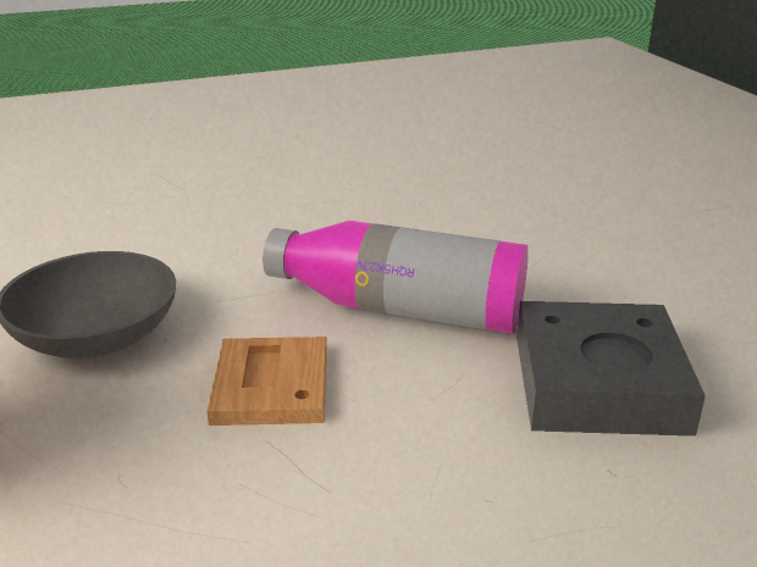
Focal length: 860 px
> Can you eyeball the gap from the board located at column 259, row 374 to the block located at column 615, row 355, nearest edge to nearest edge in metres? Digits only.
0.10
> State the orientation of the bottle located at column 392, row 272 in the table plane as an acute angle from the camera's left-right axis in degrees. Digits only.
17
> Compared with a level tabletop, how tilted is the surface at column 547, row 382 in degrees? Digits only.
0
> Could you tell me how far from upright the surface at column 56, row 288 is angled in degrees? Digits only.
38
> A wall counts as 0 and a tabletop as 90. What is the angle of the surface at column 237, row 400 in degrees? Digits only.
90
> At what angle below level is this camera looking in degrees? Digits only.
30
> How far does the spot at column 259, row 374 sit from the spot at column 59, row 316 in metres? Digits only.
0.14
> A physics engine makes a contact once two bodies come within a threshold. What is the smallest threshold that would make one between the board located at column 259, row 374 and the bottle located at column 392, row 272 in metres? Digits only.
0.03
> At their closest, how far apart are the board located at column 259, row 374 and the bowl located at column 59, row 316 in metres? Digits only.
0.03
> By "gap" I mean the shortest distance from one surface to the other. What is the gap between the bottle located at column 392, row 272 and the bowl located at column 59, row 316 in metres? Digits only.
0.05
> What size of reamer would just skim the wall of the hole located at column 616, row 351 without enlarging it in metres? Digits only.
0.04
